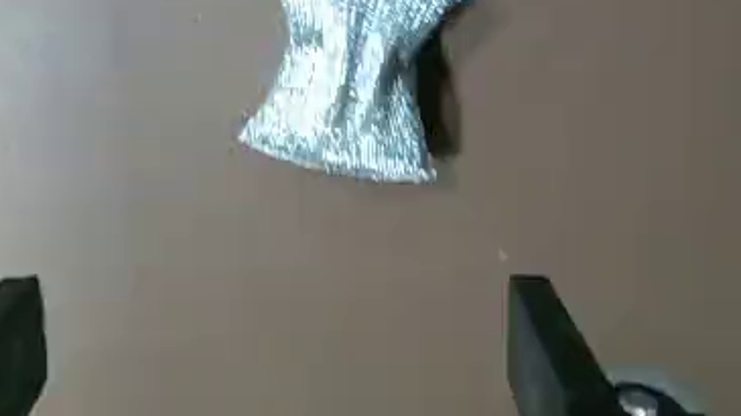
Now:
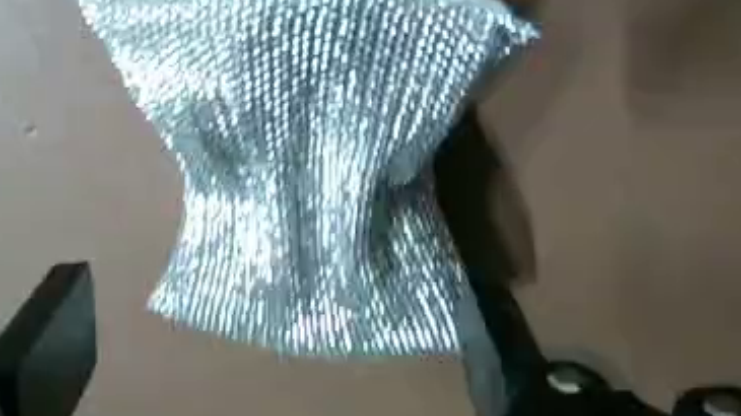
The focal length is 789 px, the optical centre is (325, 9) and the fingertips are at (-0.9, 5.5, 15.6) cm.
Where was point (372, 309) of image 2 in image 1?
[376, 137]
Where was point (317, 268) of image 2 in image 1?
[352, 103]
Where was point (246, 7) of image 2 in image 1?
out of view
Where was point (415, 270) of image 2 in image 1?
[400, 113]
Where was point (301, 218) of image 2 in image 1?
[350, 70]
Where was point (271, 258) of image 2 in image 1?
[327, 96]
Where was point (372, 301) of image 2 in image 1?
[377, 131]
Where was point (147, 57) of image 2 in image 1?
out of view
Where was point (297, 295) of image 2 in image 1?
[338, 119]
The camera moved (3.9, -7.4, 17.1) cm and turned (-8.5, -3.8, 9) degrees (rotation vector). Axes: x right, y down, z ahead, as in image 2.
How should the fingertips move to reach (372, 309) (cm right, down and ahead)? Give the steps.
In image 1: (376, 137)
Lens distortion: small
Without the rotation = (376, 137) rotated by (8.5, 3.8, -9) degrees = (438, 6)
Parallax in y = 6 − 309 = -303 px
Pixels from centre = 6 − 9 = -3 px
Depth = (focal length × move down − pixels from centre × move ahead) ÷ parallax = (789 × (-7.4) − (-3) × 17.1) ÷ (-303) = (-5838.6 − (-51.3)) ÷ (-303) = -5787.3 ÷ (-303) = 19.1 cm
Right of the camera = (x − centre x) × depth ÷ focal length = (372 − 325) × 19.1 ÷ 789 = 1.1 cm
Down from the camera = (y − centre y) × depth ÷ focal length = (309 − 9) × 19.1 ÷ 789 = 7.3 cm
From the fingertips = (right, down, depth) − fingertips = (1.1, 7.3, 19.1) − (-0.9, 5.5, 15.6) = (2.0, 1.8, 3.5) cm
Between the fingers? no
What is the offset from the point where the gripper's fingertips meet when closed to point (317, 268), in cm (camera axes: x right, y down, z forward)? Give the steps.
In image 1: (352, 103)
Lens distortion: small
Without the rotation = (352, 103) rotated by (8.5, 3.8, -9) degrees = (409, -23)
Parallax in y = -23 − 268 = -291 px
Pixels from centre = -23 − 9 = -32 px
Depth = (focal length × move down − pixels from centre × move ahead) ÷ parallax = (789 × (-7.4) − (-32) × 17.1) ÷ (-291) = (-5838.6 − (-547.2)) ÷ (-291) = -5291.4 ÷ (-291) = 18.2 cm
Right of the camera = (x − centre x) × depth ÷ focal length = (317 − 325) × 18.2 ÷ 789 = -0.2 cm
Down from the camera = (y − centre y) × depth ÷ focal length = (268 − 9) × 18.2 ÷ 789 = 6.0 cm
From the fingertips = (right, down, depth) − fingertips = (-0.2, 6.0, 18.2) − (-0.9, 5.5, 15.6) = (0.7, 0.5, 2.6) cm
Between the fingers? no
